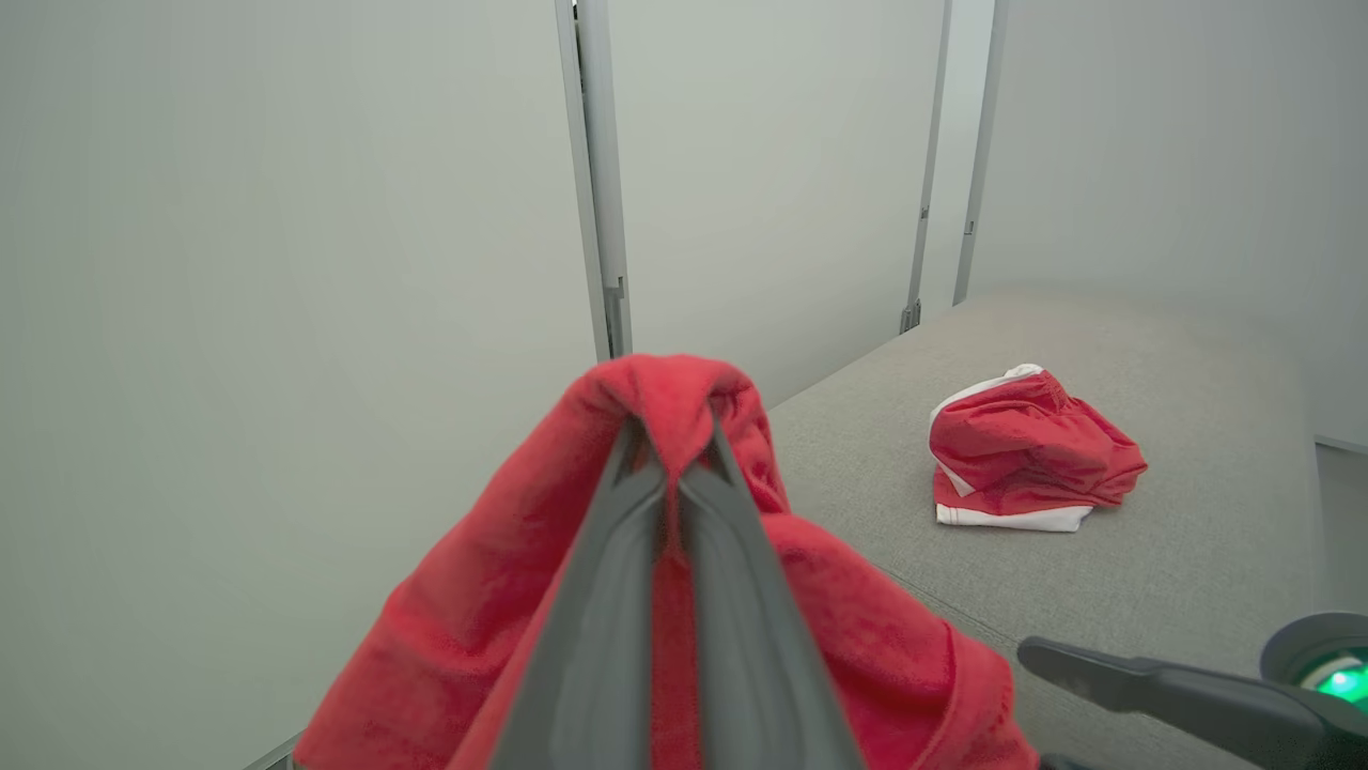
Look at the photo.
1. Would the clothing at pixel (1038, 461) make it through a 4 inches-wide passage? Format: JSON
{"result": false}
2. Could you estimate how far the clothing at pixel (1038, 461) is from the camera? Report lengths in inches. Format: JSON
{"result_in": 18.0}
